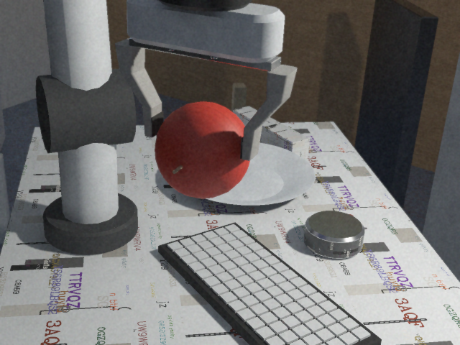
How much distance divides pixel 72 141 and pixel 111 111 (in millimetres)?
62

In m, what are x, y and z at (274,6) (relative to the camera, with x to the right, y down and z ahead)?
(0.243, -0.901, 3.554)

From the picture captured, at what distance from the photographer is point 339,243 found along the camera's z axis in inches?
35.67

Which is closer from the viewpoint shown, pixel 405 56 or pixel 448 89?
pixel 405 56

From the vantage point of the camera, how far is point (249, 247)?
91.1cm

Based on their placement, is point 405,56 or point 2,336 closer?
point 2,336

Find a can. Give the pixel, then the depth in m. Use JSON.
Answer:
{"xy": [333, 234], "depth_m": 0.915}

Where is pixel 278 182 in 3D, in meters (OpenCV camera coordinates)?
(0.083, 0.018, 1.117)

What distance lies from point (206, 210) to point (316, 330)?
32.5 centimetres

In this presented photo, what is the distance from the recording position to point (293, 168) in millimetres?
1148

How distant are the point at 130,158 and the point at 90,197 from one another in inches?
11.79

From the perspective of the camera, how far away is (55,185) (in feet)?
3.551

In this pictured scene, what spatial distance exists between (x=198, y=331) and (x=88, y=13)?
0.409 meters

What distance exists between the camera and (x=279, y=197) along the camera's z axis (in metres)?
1.059

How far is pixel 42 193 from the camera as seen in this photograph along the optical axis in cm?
105.4

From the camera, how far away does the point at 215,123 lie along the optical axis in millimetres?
473

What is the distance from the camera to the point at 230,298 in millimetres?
804

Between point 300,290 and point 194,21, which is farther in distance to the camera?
point 300,290
